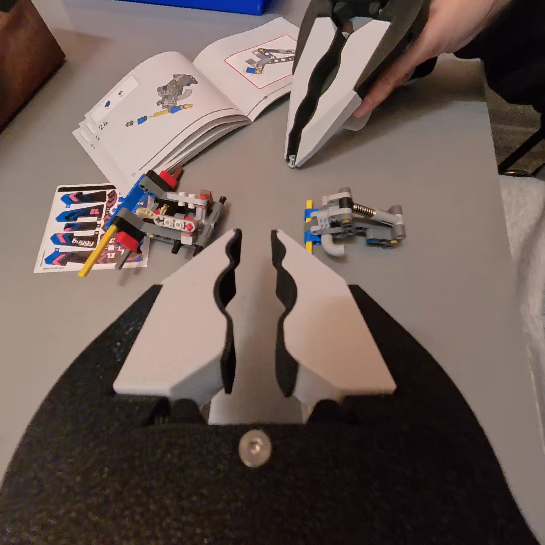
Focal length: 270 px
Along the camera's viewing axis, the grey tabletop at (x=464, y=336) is 18.9 cm out.
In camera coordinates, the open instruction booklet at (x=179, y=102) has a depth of 22.5 cm.
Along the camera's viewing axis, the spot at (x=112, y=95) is 24.0 cm out.
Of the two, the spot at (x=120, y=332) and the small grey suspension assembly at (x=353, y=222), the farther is the small grey suspension assembly at (x=353, y=222).
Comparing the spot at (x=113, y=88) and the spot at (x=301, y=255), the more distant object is the spot at (x=113, y=88).
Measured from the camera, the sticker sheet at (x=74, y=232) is 20.6 cm away.
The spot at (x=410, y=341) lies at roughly 7.9 cm from the camera.
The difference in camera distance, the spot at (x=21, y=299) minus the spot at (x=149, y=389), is 12.3 cm.
